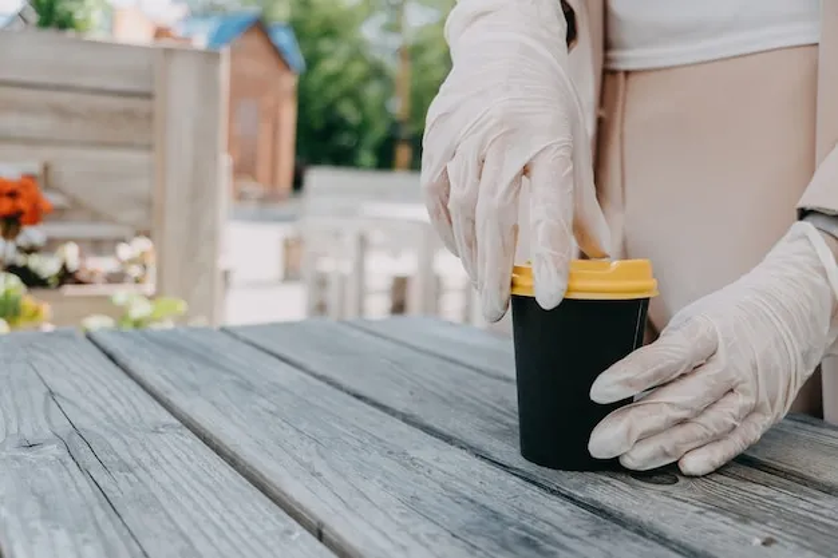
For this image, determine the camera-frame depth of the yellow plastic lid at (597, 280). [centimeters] Maybe 81.1 cm.
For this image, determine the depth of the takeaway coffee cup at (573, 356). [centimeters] Maybe 82.0 cm.
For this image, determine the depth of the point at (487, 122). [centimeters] Maybe 93.2 cm.
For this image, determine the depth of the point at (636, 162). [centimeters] Maybe 117.8 cm.
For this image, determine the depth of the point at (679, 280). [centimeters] Maybe 115.2 cm.
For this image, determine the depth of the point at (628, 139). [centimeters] Maybe 118.4 cm.
